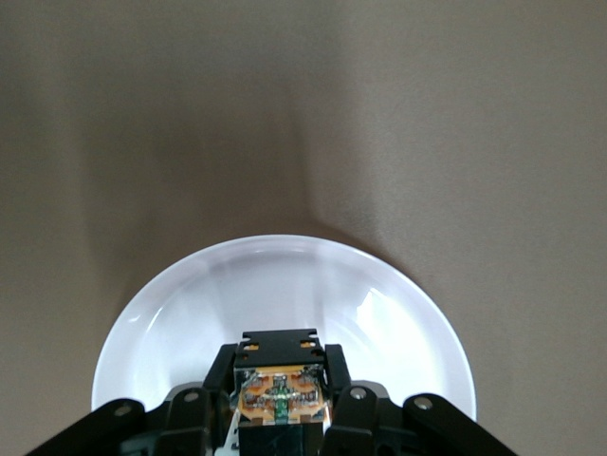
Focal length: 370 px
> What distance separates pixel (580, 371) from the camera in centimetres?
Roughly 18.8 centimeters
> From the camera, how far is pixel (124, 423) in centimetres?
Roughly 10.2 centimeters
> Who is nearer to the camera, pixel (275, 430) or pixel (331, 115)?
Pixel (275, 430)
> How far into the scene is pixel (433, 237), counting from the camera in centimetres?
Roughly 17.8 centimeters
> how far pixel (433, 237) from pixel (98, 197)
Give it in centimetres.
Roughly 16.3 centimeters
